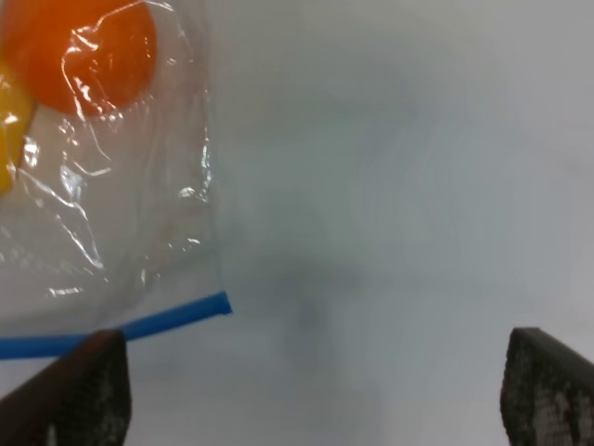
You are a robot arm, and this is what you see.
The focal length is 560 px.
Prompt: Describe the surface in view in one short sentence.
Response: It is a plain, smooth, pale grey-white surface.

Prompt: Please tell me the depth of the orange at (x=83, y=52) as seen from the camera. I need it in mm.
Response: Roughly 292 millimetres

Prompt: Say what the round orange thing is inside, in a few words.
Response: A clear plastic bag

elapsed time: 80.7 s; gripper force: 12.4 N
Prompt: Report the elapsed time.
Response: 80.7 s

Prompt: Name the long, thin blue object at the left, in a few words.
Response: A blue plastic strip

